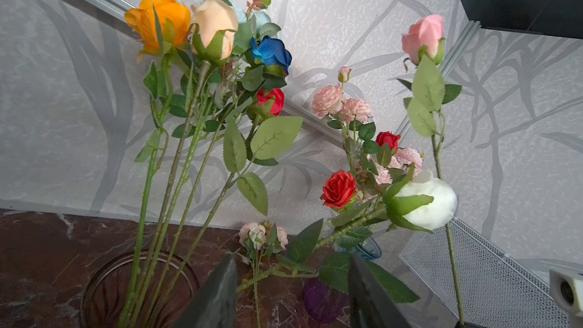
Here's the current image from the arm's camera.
<question>Ignoring the half of the frame that the white rose near <434, 214> is in, which half remains to look at, left or right?</question>
<answer>Left</answer>
<question>Which sideways nudge to the big leaf near <275, 135> is the risky one with the white rose near <434, 214> nearby, right or left from the camera's view?</question>
<answer>Right</answer>
